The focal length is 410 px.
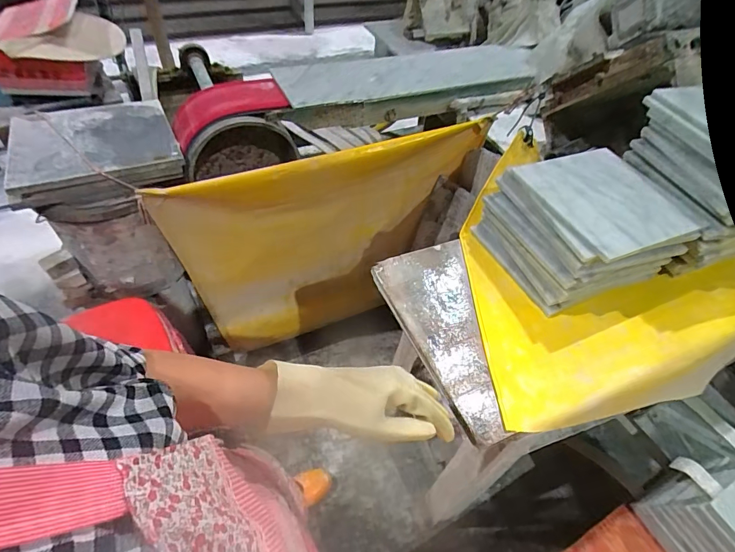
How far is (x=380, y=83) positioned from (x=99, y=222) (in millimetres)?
747

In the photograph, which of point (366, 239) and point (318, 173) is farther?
point (366, 239)

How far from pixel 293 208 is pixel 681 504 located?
105.7 cm

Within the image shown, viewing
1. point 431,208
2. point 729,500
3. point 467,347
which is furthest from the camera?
point 431,208

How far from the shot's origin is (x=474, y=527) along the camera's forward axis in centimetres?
111.1

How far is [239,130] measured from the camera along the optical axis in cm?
92.7

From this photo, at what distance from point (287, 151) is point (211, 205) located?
0.247 metres

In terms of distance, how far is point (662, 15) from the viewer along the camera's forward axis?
894 mm

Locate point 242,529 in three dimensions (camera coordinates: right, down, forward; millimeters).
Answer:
(-66, 134, 216)

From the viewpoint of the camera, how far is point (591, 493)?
115.3 cm

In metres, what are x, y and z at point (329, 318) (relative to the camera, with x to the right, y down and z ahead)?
(-0.126, 0.140, 1.344)

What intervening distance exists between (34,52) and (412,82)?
879 mm

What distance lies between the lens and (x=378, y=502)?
112.4cm

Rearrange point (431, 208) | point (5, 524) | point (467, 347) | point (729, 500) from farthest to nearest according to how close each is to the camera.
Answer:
point (431, 208) > point (729, 500) > point (467, 347) > point (5, 524)

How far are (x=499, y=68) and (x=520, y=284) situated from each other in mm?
946

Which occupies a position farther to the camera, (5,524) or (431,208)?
(431,208)

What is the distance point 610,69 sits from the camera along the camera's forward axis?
0.807 meters

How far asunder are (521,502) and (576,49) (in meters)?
1.269

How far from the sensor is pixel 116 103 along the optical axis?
1.040 m

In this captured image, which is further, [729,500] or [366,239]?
[366,239]

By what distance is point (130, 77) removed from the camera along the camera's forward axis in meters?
1.277

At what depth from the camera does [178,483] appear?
19.7 cm

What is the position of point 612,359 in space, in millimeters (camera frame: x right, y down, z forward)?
(345, 118, 577)
